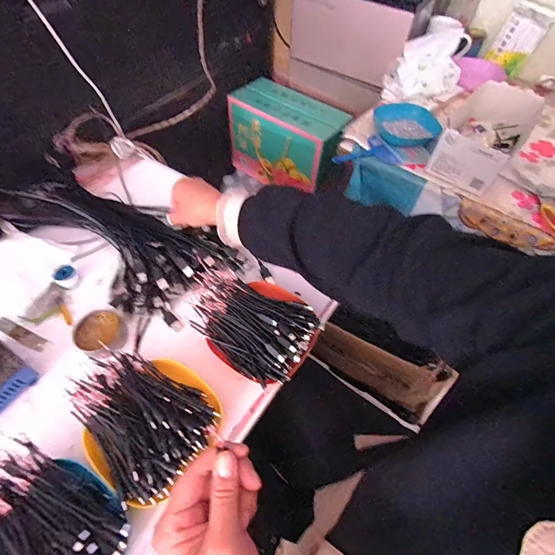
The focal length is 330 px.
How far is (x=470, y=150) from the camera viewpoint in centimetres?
59.2

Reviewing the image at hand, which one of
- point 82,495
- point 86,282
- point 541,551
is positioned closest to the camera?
point 541,551

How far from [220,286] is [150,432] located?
0.199 metres

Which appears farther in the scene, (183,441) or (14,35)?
(14,35)

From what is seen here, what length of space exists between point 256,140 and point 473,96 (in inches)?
21.69

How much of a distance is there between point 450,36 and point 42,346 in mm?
969

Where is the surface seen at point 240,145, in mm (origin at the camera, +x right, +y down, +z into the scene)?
(-113, -410, 1029)

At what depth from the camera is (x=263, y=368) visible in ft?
1.364

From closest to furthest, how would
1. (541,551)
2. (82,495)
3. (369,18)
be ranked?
(541,551)
(82,495)
(369,18)

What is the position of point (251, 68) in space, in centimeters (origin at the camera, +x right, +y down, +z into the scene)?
(-7.2, -59.0, 93.7)

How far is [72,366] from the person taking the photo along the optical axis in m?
0.452

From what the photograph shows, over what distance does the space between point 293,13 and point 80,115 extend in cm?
59.0

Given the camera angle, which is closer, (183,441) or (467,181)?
(183,441)

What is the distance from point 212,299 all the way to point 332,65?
0.749 meters

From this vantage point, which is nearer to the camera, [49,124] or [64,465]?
[64,465]

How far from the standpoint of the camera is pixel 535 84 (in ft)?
2.957

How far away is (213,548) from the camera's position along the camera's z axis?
8.89 inches

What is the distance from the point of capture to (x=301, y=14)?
833 mm

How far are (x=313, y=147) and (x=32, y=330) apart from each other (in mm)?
713

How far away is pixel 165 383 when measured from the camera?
410 mm

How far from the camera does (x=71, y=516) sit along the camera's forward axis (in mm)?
321

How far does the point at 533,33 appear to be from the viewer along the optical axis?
0.787 meters

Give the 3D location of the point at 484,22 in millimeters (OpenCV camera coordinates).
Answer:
(522, -645, 840)
